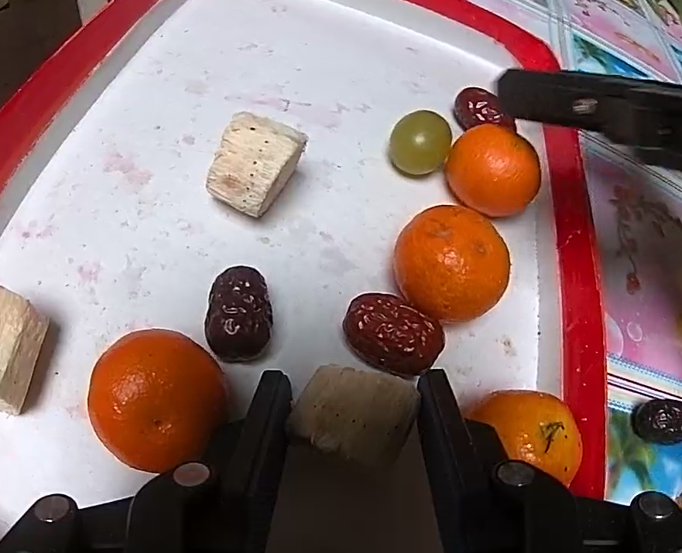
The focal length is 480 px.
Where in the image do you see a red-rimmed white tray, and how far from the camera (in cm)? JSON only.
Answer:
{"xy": [12, 124], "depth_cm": 12.7}

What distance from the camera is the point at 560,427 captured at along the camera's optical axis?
0.112 m

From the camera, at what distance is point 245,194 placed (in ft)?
0.456

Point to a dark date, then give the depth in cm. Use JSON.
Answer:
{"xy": [661, 421], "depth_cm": 14.9}

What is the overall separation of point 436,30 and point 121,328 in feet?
0.732

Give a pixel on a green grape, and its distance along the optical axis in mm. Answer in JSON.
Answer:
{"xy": [420, 141], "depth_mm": 169}

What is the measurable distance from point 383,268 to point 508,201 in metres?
0.053

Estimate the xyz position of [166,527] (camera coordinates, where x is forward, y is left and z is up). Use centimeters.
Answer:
(6.2, 2.7, -3.9)

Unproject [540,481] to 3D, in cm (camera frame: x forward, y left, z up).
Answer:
(7.3, -3.5, -3.7)

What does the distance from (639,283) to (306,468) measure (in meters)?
0.179

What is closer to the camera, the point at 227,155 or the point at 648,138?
the point at 648,138

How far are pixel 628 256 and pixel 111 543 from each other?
0.781 feet

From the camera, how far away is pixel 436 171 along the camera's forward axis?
18.8 cm

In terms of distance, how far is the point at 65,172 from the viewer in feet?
0.492

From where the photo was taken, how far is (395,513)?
123 mm

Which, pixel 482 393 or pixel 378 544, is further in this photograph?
pixel 482 393

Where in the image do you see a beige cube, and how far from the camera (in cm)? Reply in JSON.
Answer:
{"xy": [354, 413], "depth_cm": 10.7}

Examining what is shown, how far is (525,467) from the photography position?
0.077m

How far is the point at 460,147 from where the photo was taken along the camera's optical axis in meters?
0.166

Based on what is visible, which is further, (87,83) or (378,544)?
(87,83)

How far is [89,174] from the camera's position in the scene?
0.498 feet
